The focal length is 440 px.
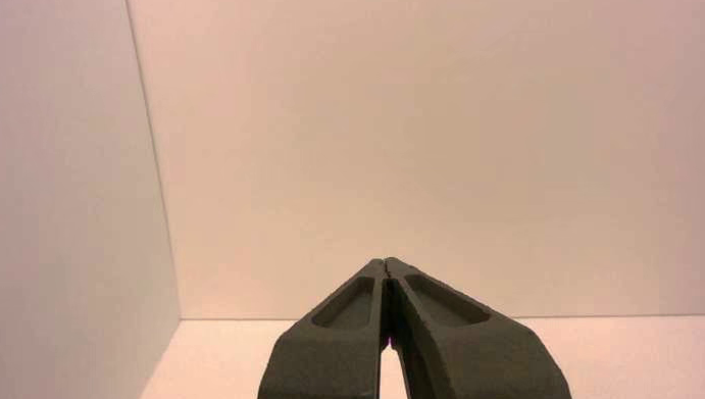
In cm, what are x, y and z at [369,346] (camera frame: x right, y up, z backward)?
(0.3, -2.7, -8.2)

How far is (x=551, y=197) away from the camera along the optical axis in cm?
59.4

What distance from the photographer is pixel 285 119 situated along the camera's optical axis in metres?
0.56

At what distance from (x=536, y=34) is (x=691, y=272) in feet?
1.41

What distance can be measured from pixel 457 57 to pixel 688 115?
12.15 inches

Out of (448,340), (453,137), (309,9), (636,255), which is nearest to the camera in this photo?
(448,340)

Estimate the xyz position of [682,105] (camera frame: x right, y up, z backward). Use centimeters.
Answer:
(41.4, 11.8, -54.7)

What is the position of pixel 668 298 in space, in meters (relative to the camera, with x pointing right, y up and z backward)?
(0.475, -0.149, -0.652)

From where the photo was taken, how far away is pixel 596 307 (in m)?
0.66

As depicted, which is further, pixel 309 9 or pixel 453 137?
pixel 453 137

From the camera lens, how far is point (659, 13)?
0.51m

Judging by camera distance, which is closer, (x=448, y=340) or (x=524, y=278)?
(x=448, y=340)

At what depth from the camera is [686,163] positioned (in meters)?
0.57

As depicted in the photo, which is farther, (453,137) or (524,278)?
(524,278)

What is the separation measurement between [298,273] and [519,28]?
431 millimetres

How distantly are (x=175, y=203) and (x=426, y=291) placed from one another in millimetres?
558

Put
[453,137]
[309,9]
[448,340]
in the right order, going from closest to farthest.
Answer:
[448,340]
[309,9]
[453,137]

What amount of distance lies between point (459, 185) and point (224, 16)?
356 millimetres

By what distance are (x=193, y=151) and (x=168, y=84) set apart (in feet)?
0.29

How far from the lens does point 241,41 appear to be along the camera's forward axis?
522 mm

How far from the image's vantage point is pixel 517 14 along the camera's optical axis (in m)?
0.51

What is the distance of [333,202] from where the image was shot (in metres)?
0.59

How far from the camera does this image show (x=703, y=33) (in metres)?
0.52
